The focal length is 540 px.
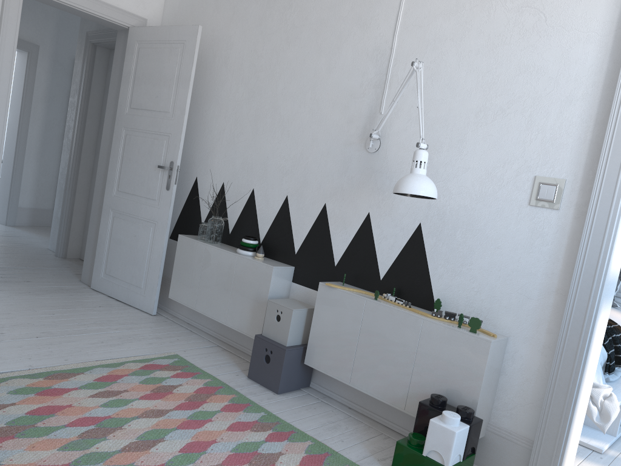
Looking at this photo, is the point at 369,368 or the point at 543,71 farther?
the point at 369,368

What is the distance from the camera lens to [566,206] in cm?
223

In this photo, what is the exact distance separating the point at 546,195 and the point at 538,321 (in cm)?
53

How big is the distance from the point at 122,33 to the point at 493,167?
3.19m

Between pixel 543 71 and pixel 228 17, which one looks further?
pixel 228 17

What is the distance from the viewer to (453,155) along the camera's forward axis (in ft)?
8.47

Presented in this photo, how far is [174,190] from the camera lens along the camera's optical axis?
3805 mm

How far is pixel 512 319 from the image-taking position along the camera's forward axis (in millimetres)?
2349

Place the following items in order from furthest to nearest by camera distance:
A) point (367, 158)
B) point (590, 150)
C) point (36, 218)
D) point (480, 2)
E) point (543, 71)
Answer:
point (36, 218)
point (367, 158)
point (480, 2)
point (543, 71)
point (590, 150)

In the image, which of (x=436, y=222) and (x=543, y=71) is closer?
(x=543, y=71)

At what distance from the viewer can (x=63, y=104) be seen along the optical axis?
22.4ft

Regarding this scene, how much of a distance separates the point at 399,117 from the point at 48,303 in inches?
105

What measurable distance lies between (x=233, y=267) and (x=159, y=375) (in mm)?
813

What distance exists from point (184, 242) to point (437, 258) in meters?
1.84

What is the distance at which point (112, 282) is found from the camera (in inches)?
163

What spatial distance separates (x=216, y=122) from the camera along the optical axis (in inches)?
150

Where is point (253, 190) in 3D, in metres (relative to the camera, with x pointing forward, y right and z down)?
(3.51, -0.37, -0.30)

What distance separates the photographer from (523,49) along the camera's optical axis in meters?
2.38

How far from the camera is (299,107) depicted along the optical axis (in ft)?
10.8

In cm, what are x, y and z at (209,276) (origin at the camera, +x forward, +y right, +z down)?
(349, -65, 25)

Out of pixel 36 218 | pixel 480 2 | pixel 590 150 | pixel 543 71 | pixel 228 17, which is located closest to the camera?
pixel 590 150

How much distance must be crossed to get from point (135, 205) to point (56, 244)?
69.2 inches

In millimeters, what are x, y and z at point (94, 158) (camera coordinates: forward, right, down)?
(5245, -2102, -773)
